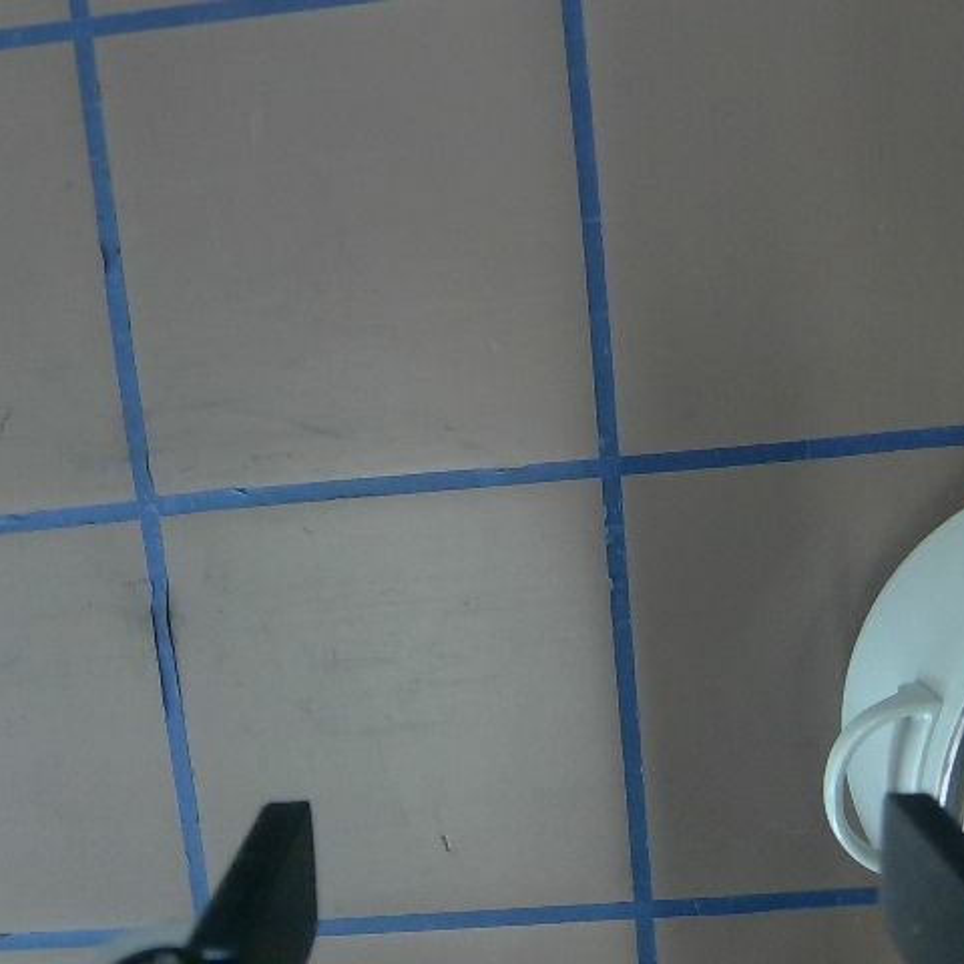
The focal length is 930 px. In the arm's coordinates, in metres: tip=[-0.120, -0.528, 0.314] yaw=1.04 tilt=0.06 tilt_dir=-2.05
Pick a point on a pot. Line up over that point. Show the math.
Pot: pixel (932, 661)
Where the gripper would land: (581, 530)
Offset right in the image ≈ 0.139 m
Offset up in the image ≈ -0.038 m
Image right, in the arm's axes = (cos(yaw), sin(yaw)) = (cos(1.04), sin(1.04)) = (0.506, 0.862)
Image up, in the arm's axes = (-sin(yaw), cos(yaw)) = (-0.862, 0.506)
Move = offset right × image right + offset up × image up = 0.139 × (0.506, 0.862) + (-0.038) × (-0.862, 0.506) = (0.103, 0.101) m
New position = tip + move = (-0.120, -0.528) + (0.103, 0.101) = (-0.017, -0.427) m
Length of the move = √(0.103² + 0.101²) = 0.144 m
Lined up to begin with (within 0.02 m)? 0.144 ≥ 0.02, so no
